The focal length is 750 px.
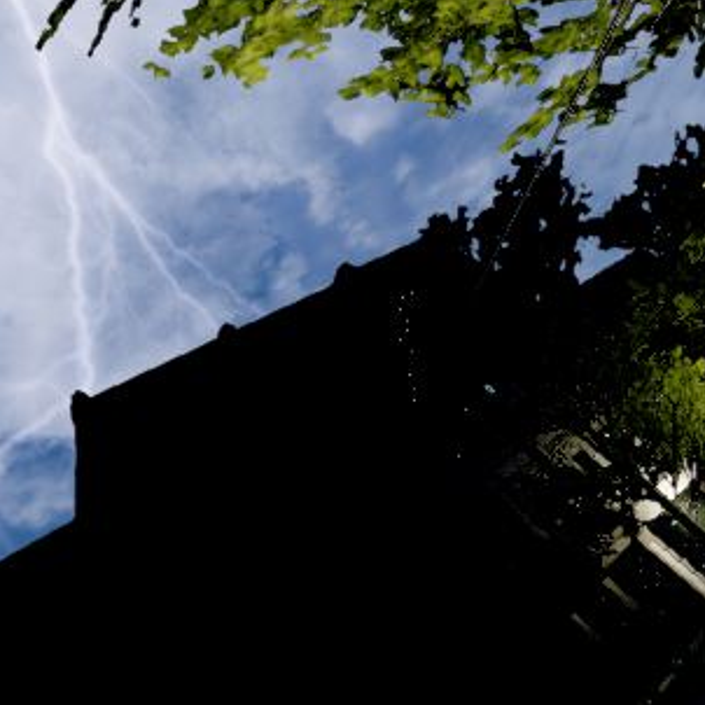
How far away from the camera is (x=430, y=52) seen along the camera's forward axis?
16.0ft

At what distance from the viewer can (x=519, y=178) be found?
1676 cm

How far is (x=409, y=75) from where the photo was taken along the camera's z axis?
16.6 feet

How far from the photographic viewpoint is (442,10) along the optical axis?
434 cm

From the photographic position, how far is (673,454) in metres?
18.2

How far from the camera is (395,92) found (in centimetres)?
546

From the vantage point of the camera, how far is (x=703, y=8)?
45.1 feet

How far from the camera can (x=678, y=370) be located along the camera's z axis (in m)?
18.7
